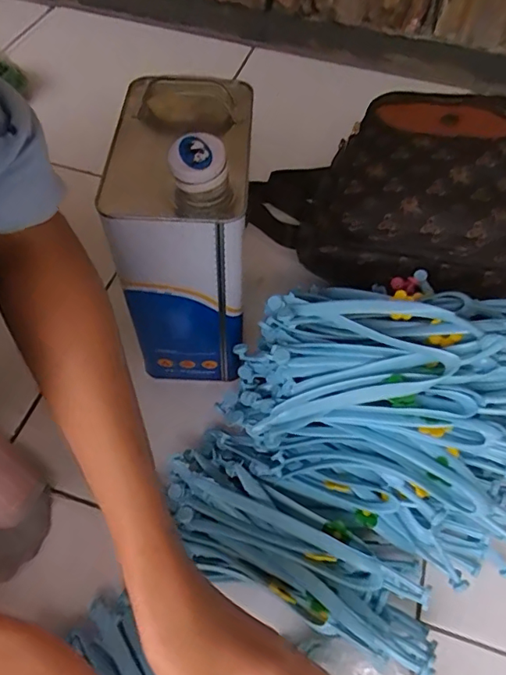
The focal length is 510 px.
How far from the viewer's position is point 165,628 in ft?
0.85

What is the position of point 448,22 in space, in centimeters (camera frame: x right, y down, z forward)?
(30.0, -48.3, 75.4)

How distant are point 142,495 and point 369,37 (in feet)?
2.61

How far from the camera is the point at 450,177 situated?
0.49 m

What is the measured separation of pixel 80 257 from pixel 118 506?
0.485ft

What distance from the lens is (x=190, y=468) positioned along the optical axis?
0.45m

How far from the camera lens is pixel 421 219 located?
0.48m

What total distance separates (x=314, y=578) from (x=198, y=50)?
859mm

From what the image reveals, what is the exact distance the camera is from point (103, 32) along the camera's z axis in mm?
897

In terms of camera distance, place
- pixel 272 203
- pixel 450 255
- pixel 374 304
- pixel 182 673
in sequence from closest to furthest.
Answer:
1. pixel 182 673
2. pixel 374 304
3. pixel 450 255
4. pixel 272 203

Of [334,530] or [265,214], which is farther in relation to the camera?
[265,214]

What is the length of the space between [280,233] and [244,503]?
0.32m

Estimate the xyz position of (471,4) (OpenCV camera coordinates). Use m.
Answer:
(0.321, -0.489, 0.720)

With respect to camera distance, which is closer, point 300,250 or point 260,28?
point 300,250

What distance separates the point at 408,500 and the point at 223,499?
0.15 meters

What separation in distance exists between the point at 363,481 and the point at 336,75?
0.69m

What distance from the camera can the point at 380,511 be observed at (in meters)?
0.40

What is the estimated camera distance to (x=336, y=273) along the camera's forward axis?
1.789 ft

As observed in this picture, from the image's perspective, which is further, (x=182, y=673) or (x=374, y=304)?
(x=374, y=304)

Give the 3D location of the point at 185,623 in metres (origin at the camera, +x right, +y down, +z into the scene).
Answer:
(-0.033, 0.140, 0.259)

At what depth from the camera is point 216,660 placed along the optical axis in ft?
0.83

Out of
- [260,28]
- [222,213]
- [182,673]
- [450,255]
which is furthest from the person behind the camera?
[260,28]

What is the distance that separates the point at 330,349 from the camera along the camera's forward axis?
401 mm
